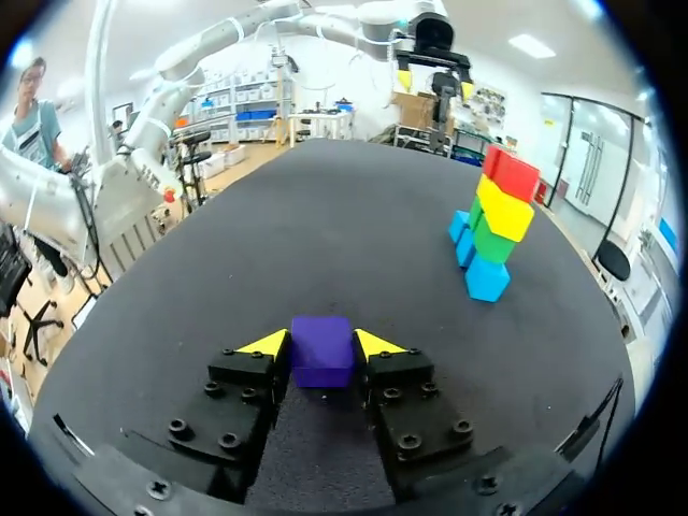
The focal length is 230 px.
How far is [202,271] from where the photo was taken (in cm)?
18.4

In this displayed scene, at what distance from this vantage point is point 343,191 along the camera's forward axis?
0.326m

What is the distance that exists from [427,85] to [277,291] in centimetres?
448.6

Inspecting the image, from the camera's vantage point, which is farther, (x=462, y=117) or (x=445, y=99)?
(x=462, y=117)

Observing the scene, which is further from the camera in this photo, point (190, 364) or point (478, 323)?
point (478, 323)

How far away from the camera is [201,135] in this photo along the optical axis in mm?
1605

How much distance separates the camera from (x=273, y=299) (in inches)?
6.53

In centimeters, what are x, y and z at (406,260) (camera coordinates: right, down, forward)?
(7.4, 1.0, 20.8)

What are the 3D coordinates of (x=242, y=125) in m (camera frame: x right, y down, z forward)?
(-1.841, -2.655, 4.052)

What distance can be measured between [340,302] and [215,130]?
5.382 metres

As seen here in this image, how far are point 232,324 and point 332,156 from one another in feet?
1.438

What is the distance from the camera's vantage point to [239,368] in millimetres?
63

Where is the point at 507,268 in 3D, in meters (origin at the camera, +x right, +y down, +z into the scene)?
(0.207, 0.021, 0.203)

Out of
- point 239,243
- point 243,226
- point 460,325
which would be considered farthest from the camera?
point 243,226

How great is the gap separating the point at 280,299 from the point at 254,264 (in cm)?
4.8

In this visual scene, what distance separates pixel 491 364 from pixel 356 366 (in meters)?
0.112

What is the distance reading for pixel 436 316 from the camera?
15.6 cm

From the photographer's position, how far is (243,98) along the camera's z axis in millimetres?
3650

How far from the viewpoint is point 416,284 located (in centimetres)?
18.4

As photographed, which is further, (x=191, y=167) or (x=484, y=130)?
(x=484, y=130)

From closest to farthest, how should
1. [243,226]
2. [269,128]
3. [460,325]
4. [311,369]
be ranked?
[311,369] < [460,325] < [243,226] < [269,128]

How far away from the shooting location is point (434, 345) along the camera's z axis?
5.36 inches

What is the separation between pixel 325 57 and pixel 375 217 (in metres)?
4.451
